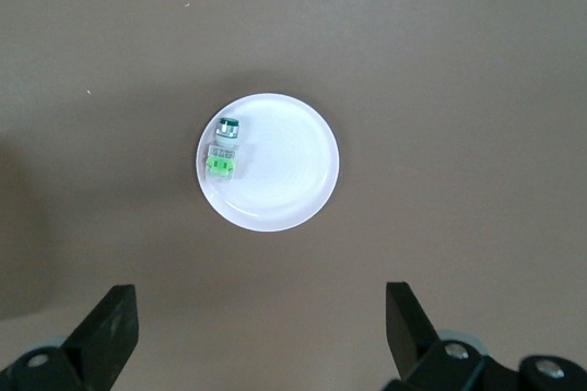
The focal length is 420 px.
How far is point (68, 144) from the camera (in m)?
0.549
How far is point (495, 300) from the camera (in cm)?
62.3
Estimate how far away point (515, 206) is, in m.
0.596
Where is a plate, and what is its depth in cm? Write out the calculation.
Pixel: (281, 184)
Edge pixels: (196, 162), (338, 162)
Apparent span = 338 − 196 = 142 px
Real span ≈ 18.5 cm
Distance from the camera = focal length × real span / apparent span = 420 × 18.5 / 142 = 54.7 cm
